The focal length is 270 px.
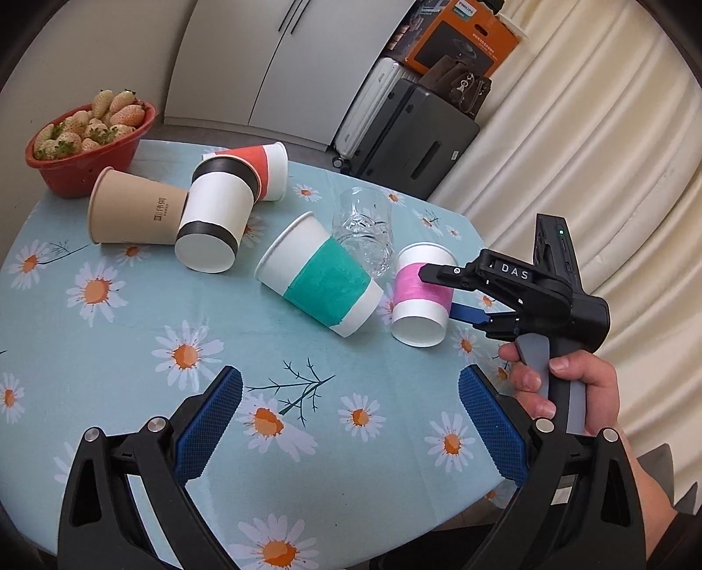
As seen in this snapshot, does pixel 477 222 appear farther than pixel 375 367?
Yes

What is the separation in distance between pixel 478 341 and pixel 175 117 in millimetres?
1666

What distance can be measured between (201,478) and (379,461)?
0.136 metres

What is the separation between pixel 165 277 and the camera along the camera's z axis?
0.194m

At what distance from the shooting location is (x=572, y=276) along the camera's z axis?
16.7cm

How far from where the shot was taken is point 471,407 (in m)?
0.098

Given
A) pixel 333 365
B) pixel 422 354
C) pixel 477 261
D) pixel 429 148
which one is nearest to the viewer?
pixel 477 261

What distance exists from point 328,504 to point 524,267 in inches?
8.81

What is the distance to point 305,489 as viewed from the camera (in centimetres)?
15.1

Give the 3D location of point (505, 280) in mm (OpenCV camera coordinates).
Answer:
(113, -10, 178)

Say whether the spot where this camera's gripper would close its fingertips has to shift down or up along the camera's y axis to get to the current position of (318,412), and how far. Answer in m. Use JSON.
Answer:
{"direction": "down", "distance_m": 0.057}

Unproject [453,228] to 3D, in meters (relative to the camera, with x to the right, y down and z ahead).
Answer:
(0.210, -0.136, 0.526)

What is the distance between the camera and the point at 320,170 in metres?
0.420

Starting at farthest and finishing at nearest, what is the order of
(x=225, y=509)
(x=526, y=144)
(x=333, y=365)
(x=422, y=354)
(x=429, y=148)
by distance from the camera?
1. (x=429, y=148)
2. (x=526, y=144)
3. (x=422, y=354)
4. (x=333, y=365)
5. (x=225, y=509)

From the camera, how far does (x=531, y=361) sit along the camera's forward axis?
0.598 feet

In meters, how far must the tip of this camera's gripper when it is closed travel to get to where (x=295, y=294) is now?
0.096

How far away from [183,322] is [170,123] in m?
1.534

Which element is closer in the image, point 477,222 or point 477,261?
point 477,261

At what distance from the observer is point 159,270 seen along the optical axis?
0.636 ft

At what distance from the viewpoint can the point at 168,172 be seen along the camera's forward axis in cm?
26.2

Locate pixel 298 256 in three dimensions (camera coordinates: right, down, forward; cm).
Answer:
(-4.0, -2.7, 19.6)

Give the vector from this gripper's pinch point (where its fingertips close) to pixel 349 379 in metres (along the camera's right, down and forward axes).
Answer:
(-0.002, 0.038, 0.093)

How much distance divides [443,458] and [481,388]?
0.174 metres

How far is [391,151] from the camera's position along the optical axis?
1.068m

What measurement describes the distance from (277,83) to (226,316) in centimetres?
141.9

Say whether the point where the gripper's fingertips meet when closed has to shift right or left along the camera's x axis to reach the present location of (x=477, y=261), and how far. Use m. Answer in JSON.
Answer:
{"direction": "right", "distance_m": 0.096}

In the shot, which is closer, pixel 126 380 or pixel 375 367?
pixel 126 380
